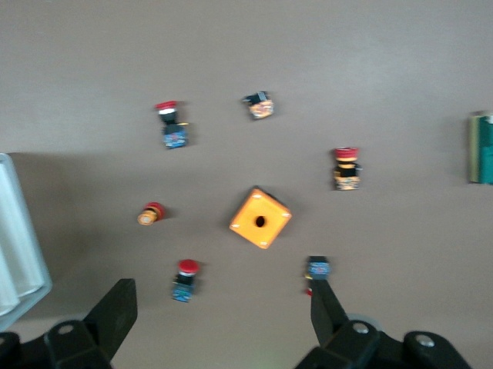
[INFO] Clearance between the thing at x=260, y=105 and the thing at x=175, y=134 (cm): 10.3
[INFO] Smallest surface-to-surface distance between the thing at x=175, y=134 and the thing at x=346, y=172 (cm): 25.8
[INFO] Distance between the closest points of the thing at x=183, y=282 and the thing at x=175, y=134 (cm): 22.0
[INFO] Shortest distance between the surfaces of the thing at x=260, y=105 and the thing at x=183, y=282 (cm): 29.7
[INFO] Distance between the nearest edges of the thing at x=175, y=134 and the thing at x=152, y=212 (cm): 11.6
